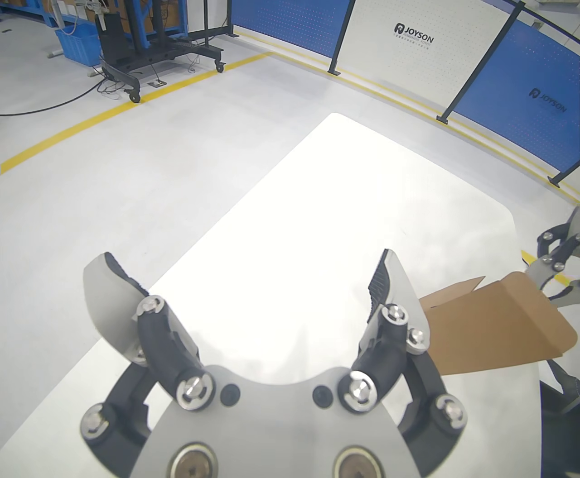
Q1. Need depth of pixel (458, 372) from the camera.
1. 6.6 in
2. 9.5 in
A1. 2.

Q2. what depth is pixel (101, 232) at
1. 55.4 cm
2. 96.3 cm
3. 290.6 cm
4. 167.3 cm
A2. 2.

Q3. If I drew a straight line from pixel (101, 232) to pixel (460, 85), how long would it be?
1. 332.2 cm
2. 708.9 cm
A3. 1.

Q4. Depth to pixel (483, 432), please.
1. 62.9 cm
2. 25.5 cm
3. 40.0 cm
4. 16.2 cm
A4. 2.

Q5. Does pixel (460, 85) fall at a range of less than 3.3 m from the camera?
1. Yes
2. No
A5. 1.

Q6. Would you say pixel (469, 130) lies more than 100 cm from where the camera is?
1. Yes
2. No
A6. 1.

